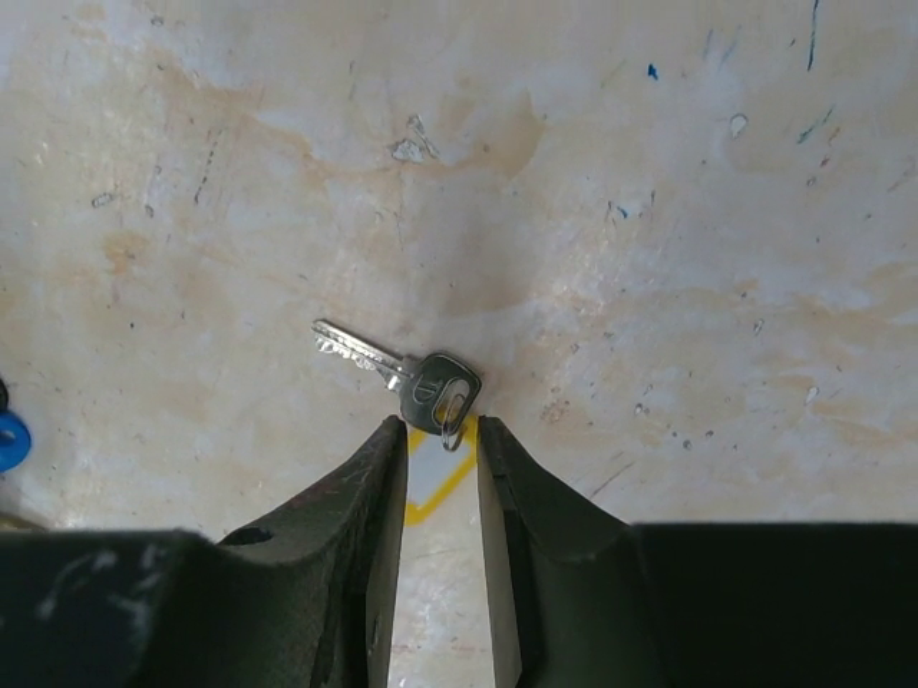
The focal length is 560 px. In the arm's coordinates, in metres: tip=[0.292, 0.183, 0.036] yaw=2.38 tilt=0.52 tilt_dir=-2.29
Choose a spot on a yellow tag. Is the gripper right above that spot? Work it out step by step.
Yellow tag: at (438, 469)
Where the gripper would land: (447, 392)
Offset right in the image ≈ -0.003 m
Offset up in the image ≈ -0.030 m
Image right, in the arm's axes = (cos(yaw), sin(yaw)) = (cos(2.38), sin(2.38)) = (-0.724, 0.690)
Image up, in the arm's axes = (-sin(yaw), cos(yaw)) = (-0.690, -0.724)
Move = offset right * image right + offset up * image up = -0.003 * (-0.724, 0.690) + (-0.030) * (-0.690, -0.724) = (0.023, 0.020) m
Target = tip + move = (0.292, 0.183) + (0.023, 0.020) = (0.315, 0.203) m
Distance to move = sqrt(0.023^2 + 0.020^2) = 0.030 m
Lined up (within 0.02 m)? 0.030 >= 0.02, so no
